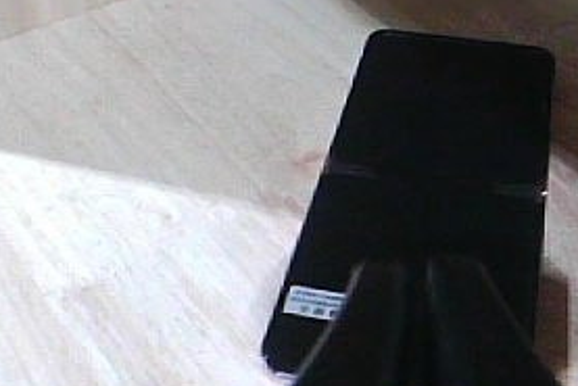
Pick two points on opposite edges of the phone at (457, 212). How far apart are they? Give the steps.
Actual span: about 7.5 cm
Edges: (314, 199), (543, 220)
Span in the image = sqrt((543 - 314)^2 + (220 - 199)^2) = 230 px
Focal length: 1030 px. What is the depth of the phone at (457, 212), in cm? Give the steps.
Distance from the camera = focal length * actual span / span in the image = 1030 * 7.5 / 230 = 33.6 cm
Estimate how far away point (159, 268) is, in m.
0.322
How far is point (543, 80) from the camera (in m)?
0.394
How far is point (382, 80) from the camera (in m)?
0.393
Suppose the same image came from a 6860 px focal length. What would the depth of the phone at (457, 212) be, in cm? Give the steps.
Distance from the camera = focal length * actual span / span in the image = 6860 * 7.5 / 230 = 223.7 cm
